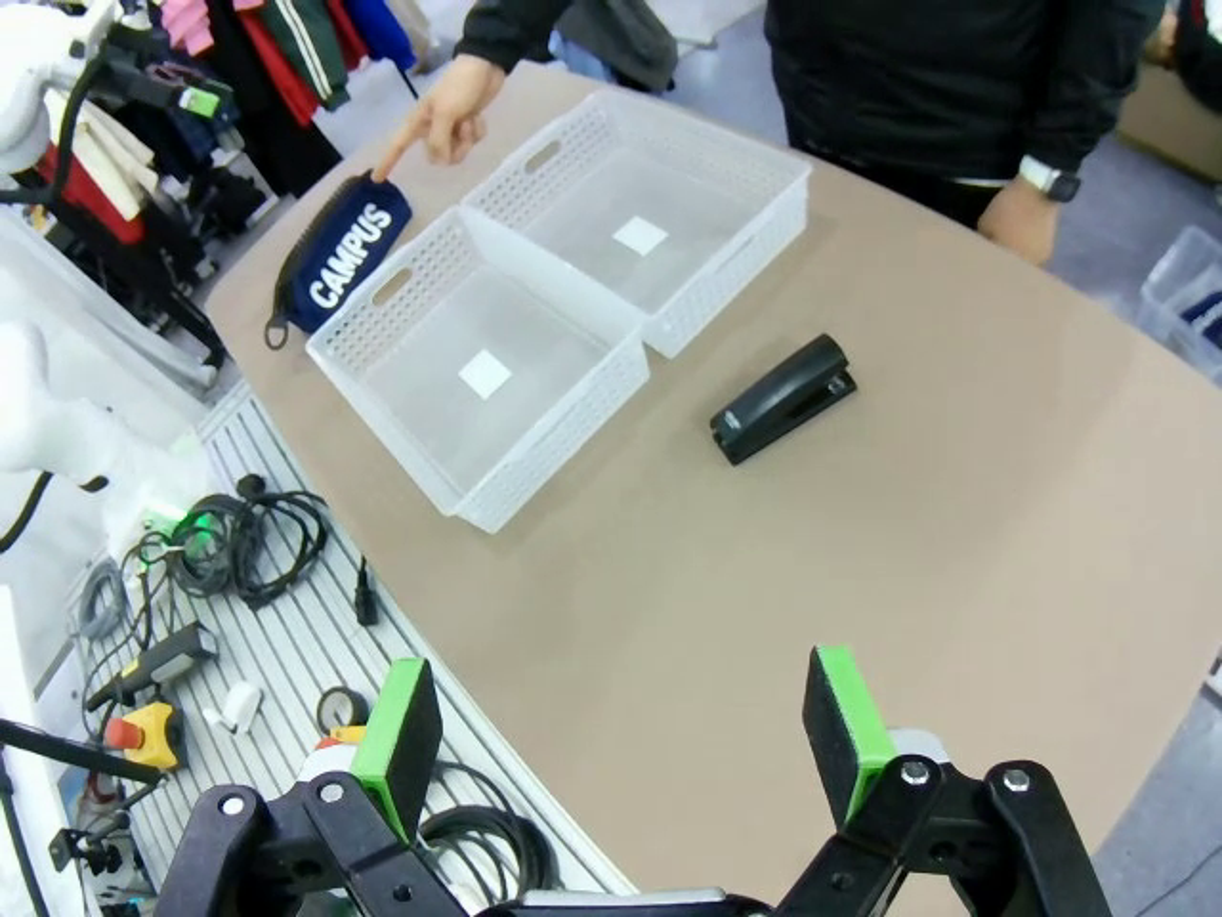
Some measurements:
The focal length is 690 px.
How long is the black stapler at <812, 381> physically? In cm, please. about 11.5 cm
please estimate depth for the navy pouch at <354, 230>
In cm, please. about 75.9 cm
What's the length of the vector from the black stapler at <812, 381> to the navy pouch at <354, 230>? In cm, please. about 57.3 cm
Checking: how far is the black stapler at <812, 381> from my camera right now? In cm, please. about 49.3 cm
